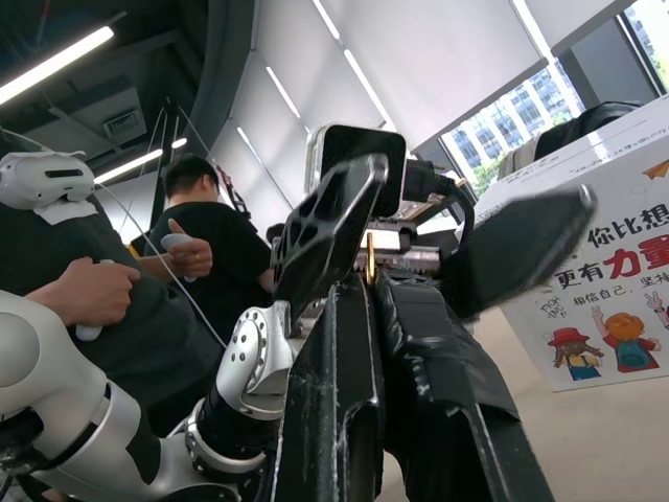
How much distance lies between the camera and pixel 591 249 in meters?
0.254

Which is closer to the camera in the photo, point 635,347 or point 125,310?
point 635,347

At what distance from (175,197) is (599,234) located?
3.829ft

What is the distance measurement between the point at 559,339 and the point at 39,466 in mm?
339

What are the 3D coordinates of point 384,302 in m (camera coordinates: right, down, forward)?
(0.010, 0.009, 0.076)

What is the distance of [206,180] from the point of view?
125.2 centimetres

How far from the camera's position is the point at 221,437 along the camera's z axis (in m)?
0.286

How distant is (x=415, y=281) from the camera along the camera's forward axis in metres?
0.082

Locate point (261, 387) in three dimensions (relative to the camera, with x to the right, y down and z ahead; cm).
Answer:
(-4.2, 8.4, 25.9)

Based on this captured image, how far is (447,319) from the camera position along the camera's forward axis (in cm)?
6.9

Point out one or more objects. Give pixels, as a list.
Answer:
- gold coin (370,263)

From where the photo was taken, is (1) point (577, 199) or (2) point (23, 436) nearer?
(1) point (577, 199)

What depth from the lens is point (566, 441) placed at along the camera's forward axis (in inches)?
10.53

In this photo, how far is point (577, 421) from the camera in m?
0.275

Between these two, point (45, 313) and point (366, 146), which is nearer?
point (366, 146)

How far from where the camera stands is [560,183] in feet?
0.834

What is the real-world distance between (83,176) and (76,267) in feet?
0.717

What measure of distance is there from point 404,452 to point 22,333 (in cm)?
23.5
